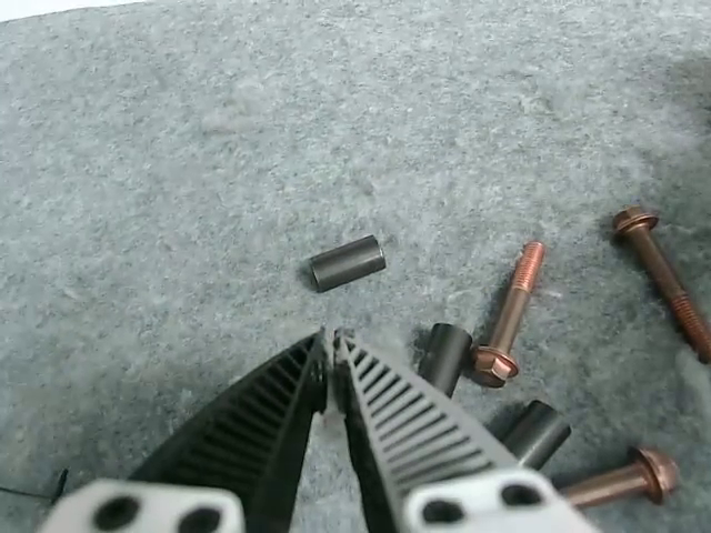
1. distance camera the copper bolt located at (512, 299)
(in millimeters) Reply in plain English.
In camera coordinates, the copper bolt located at (512, 299) has a depth of 217 millimeters.
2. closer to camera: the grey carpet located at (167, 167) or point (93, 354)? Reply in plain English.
Between the grey carpet located at (167, 167) and point (93, 354), the one more in the foreground is point (93, 354).
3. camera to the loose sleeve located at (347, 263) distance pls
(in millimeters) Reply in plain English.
The loose sleeve located at (347, 263) has a depth from the camera of 227 millimeters.
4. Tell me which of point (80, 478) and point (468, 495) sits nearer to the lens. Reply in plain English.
Depth-wise, of point (80, 478) and point (468, 495), the nearer is point (468, 495).
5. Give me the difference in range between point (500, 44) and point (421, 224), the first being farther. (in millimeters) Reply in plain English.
Along the optical axis, point (500, 44) lies beyond point (421, 224) by 69 millimeters.
